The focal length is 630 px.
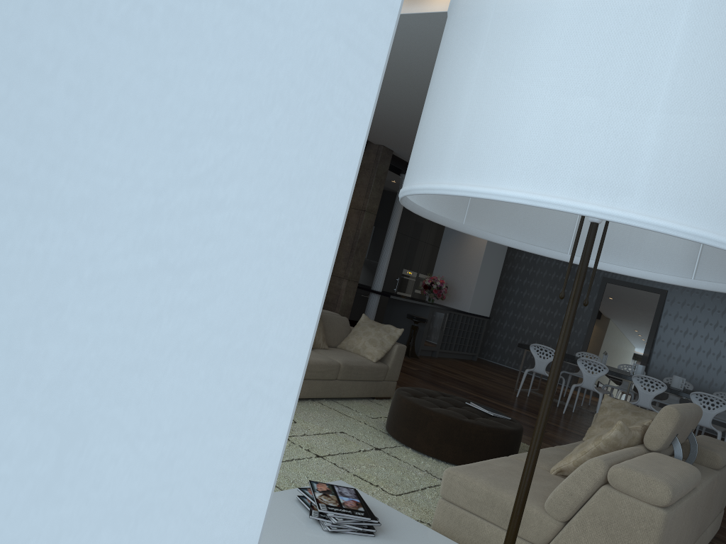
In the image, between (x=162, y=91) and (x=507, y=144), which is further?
(x=507, y=144)

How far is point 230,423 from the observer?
0.25 m

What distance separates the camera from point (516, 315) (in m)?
13.4

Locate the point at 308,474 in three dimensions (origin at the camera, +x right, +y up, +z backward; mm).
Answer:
(-310, -1146, -3549)

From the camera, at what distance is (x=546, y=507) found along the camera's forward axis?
2.82 meters

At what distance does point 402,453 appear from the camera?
4.49 metres

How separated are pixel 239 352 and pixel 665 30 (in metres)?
0.76

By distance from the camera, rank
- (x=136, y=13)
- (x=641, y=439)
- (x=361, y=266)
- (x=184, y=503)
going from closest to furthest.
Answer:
1. (x=136, y=13)
2. (x=184, y=503)
3. (x=641, y=439)
4. (x=361, y=266)

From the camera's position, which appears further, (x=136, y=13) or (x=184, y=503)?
(x=184, y=503)

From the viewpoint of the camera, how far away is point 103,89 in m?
0.19

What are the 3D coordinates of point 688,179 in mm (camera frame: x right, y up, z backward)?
(399, 113, -770)

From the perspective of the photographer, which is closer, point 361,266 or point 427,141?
point 427,141

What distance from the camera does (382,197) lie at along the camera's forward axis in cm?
1360

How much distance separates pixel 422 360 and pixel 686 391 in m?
3.91

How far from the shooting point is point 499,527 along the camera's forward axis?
2950 millimetres

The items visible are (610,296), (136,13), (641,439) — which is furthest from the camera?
(610,296)

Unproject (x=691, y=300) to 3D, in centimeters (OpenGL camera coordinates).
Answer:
(598, -52, -1144)

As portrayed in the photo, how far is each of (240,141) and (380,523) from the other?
2574 millimetres

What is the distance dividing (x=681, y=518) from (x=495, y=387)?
670cm

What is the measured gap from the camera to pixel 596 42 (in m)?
0.81

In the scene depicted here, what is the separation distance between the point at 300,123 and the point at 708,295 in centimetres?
1269

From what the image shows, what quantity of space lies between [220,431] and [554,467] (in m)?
3.58

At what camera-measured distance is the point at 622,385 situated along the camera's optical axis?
10.1m
